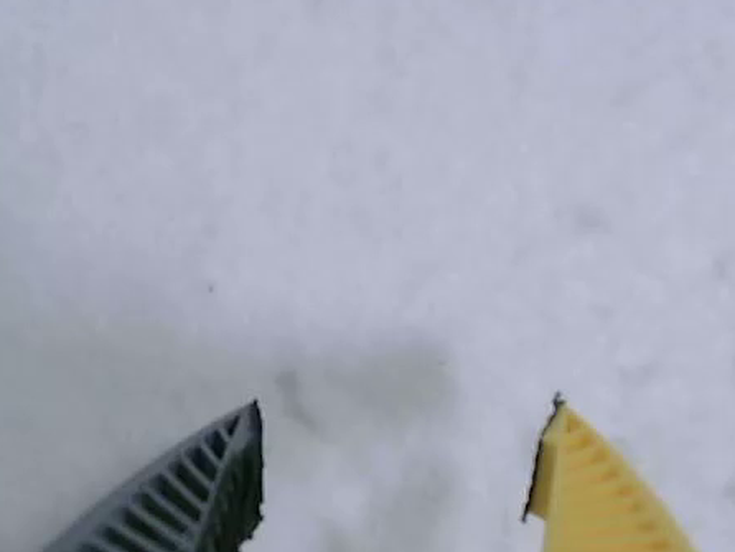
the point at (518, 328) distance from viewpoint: 146 millimeters
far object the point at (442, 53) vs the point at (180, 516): The point at (442, 53)
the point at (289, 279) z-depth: 143 millimeters
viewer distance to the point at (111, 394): 138 millimeters
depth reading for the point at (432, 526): 141 millimeters
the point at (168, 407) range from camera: 139 millimeters
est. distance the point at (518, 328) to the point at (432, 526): 41 millimeters
